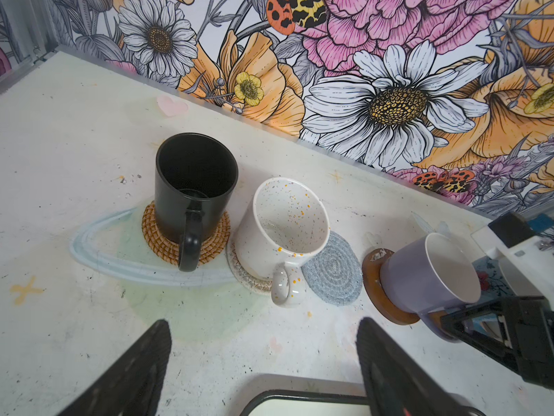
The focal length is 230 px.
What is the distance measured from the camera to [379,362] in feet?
0.271

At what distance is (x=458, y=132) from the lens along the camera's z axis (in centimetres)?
50.6

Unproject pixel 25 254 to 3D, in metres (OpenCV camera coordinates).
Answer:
(-0.246, 0.043, 0.217)

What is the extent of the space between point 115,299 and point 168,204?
0.350 ft

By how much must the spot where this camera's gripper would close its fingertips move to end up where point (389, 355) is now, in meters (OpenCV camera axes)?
(0.041, -0.005, -0.019)

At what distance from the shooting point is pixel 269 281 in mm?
300

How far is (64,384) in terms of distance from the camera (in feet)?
0.618

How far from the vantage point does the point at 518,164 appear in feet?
1.860

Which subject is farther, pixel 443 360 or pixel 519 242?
pixel 443 360

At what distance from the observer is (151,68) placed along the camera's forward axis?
42.4cm

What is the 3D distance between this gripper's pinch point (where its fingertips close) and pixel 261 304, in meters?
0.204

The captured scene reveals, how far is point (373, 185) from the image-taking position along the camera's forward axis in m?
0.519

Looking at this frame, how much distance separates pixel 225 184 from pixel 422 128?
1.481 feet

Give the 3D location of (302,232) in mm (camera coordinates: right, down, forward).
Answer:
(32, 29, 302)

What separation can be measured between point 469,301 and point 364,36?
0.381 meters

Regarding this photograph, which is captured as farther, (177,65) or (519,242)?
(177,65)

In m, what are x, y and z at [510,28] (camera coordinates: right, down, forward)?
(0.352, -0.253, 0.364)

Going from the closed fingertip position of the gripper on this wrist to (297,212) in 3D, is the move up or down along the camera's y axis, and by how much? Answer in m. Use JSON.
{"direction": "up", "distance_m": 0.043}

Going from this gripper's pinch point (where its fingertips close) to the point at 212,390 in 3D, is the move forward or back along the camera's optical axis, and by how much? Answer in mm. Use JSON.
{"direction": "forward", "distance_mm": 133}

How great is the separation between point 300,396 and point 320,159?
0.375 meters

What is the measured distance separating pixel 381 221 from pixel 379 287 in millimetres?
145

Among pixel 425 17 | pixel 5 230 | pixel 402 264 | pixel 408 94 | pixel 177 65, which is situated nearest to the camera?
pixel 5 230

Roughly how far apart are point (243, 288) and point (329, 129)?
0.369 m

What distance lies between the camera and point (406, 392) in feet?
0.224

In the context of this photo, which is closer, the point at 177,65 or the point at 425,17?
the point at 425,17

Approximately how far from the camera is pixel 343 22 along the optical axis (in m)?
0.361

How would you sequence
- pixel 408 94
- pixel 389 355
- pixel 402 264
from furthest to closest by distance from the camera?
pixel 408 94 > pixel 402 264 > pixel 389 355
